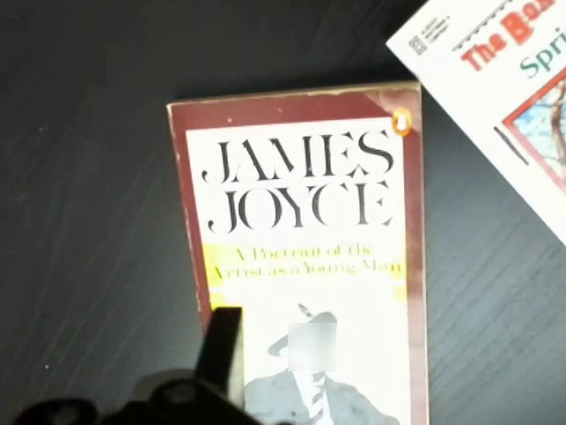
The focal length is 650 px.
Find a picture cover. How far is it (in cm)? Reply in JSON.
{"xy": [299, 162], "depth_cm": 28.3}
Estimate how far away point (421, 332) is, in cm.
30.9
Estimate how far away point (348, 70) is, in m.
0.27
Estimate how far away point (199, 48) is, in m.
0.27
